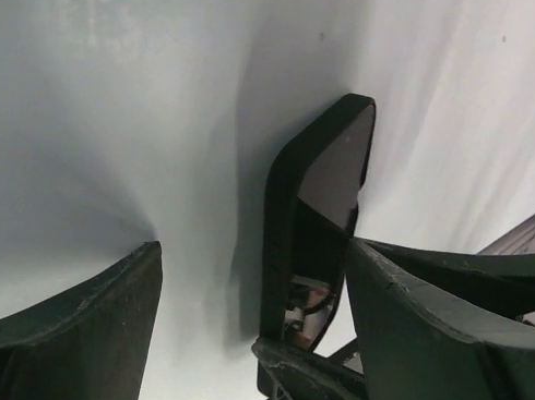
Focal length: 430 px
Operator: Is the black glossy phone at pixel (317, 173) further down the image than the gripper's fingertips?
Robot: No
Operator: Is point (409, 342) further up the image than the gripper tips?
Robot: No
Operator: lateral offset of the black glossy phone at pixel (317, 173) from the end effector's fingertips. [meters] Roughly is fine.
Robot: 0.03 meters right
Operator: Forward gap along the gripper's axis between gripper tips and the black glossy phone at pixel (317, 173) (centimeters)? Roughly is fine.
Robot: Approximately 4 centimeters
